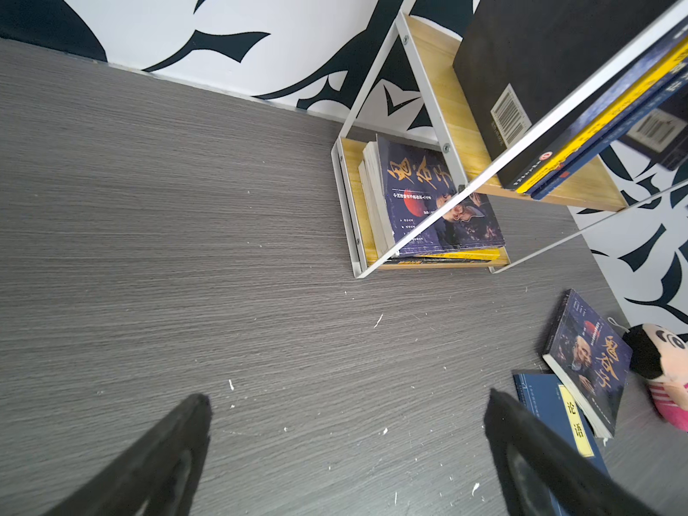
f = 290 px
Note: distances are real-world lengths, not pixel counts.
What is the distance between pixel [534, 336] and pixel [424, 178], measured point to point?
33.4 cm.
Tell me the distance between the camera and pixel [33, 308].
24.7 cm.
Are the camera and pixel [480, 250] separated by more than 100 cm? Return a boolean.
False
Does pixel [149, 327] fall at a range of less than 10 cm from the camera? Return a boolean.
False
For this image, determine the depth of pixel [323, 160].
45.9 cm.
Compare the depth of pixel [424, 178] and pixel [79, 486]; which is closer to the camera?
Pixel [79, 486].
Is pixel [534, 336] less than 80 cm from the camera? Return a boolean.
True
Quick check: how far is pixel [33, 308] from pixel [323, 160]?
36.6 cm.
